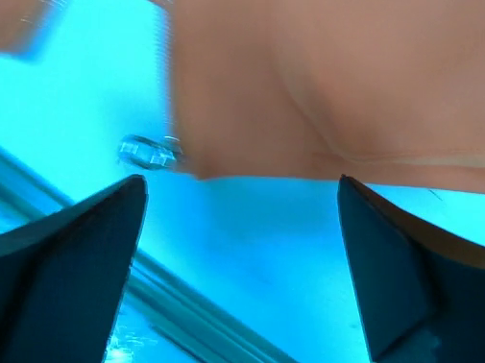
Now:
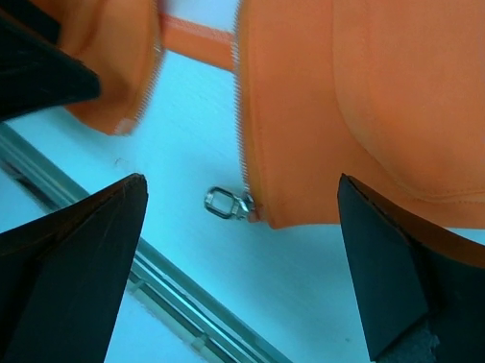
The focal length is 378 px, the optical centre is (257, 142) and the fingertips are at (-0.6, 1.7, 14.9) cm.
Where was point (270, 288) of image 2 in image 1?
[194, 235]
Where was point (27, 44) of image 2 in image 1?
out of view
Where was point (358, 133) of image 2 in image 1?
[294, 92]
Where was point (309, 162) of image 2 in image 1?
[240, 116]
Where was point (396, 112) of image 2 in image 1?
[333, 75]
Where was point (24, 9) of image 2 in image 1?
out of view
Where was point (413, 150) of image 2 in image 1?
[345, 113]
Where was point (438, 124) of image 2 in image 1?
[372, 89]
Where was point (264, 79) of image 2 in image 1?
[197, 24]
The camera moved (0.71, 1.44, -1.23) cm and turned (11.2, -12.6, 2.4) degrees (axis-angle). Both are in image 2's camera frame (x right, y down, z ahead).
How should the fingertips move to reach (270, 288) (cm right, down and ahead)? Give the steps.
Same point in image 1: (194, 235)
Lens distortion: small
Without the rotation = (194, 235) rotated by (-11.2, 12.6, -2.4) degrees = (282, 318)
Parallax in y = 318 - 288 = 30 px
Pixels from centre = 318 - 142 = 176 px
Depth = (focal length × move down - pixels from centre × move ahead) / parallax = (378 × 1.44 - 176 × (-1.23)) / 30 = (544.32 - (-216.48)) / 30 = 760.8 / 30 = 25.4 cm
Right of the camera = (x - centre x) × depth / focal length = (270 - 257) × 25.4 / 378 = 0.9 cm
Down from the camera = (y - centre y) × depth / focal length = (288 - 142) × 25.4 / 378 = 9.8 cm
Offset = (right, down, depth) - fingertips = (0.9, 9.8, 25.4) - (-0.6, 1.7, 14.9) = (1.5, 8.1, 10.5) cm
Between the fingers? no
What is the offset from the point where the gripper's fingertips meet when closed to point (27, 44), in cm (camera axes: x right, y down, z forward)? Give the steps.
Same point in image 1: out of view, so can't triangulate
Depth ≈ 18.1 cm
Right of the camera ≈ -11.2 cm
Down from the camera ≈ -4.7 cm
Offset = (right, down, depth) - fingertips = (-11.2, -4.7, 18.1) - (-0.6, 1.7, 14.9) = (-10.6, -6.4, 3.2) cm
Between the fingers? no
